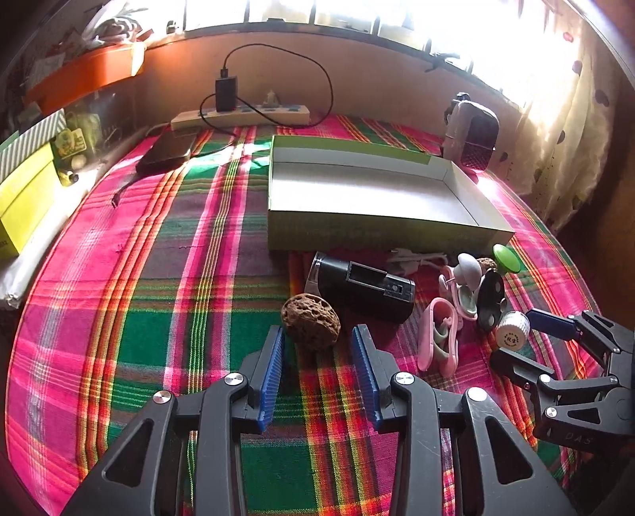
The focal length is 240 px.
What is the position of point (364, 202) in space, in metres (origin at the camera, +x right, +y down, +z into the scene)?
(0.046, -0.065, 0.229)

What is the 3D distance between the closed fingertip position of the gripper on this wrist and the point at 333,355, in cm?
1.6

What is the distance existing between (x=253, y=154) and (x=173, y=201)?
0.406 feet

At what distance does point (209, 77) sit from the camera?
364 mm

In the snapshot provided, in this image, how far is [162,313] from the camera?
13.0cm

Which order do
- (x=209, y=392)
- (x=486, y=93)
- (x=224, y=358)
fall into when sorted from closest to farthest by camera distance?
(x=209, y=392) < (x=224, y=358) < (x=486, y=93)

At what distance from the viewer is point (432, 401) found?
63 mm

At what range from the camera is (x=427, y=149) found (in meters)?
0.420

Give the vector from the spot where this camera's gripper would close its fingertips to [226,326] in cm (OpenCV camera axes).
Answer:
(-5.3, -0.1, 0.2)

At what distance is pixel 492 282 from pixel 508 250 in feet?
0.189

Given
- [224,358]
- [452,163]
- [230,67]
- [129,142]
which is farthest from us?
[230,67]

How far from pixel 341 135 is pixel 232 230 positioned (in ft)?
0.965

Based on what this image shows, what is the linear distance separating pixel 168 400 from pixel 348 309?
11.1 cm

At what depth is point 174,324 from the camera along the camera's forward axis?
0.127 meters

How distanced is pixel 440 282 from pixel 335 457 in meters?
0.127

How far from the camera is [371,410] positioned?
0.235 feet

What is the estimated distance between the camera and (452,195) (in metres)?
0.279

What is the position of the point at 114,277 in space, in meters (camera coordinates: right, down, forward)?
(-0.154, 0.006, 0.139)

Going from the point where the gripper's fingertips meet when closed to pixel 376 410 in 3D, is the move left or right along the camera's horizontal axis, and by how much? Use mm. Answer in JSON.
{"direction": "right", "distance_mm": 19}

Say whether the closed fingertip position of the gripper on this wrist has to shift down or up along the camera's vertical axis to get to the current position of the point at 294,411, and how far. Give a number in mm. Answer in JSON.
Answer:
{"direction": "down", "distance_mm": 36}

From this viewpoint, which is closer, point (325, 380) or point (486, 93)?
point (325, 380)

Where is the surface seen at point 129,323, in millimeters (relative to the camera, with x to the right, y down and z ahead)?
(-121, 35, 121)

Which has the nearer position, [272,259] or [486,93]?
[272,259]

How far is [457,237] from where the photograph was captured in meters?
0.182

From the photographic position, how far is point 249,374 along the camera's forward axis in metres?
0.082

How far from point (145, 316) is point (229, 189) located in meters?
0.145

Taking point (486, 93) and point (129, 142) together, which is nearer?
point (129, 142)
